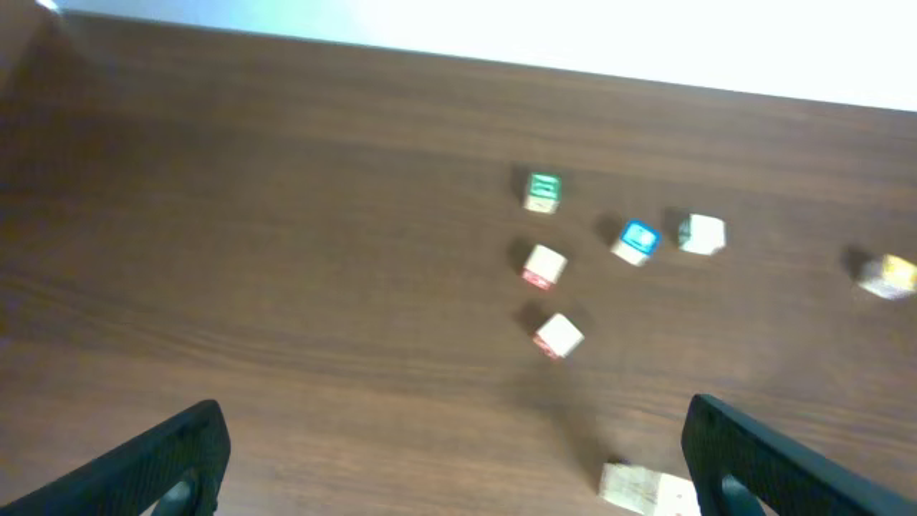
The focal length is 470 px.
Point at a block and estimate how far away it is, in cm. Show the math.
Position in the image: (635, 245)
Opposite edges: (626, 260), (648, 226)
Span in the image = sqrt((648 - 626)**2 + (260 - 226)**2) = 40 px
Actual span ~ 4.1 cm
Distance from the camera = focal length * actual span / span in the image = 470 * 4.1 / 40 = 48.2 cm
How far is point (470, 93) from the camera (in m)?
0.582
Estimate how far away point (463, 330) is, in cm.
47.2
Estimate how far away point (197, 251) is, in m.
0.492
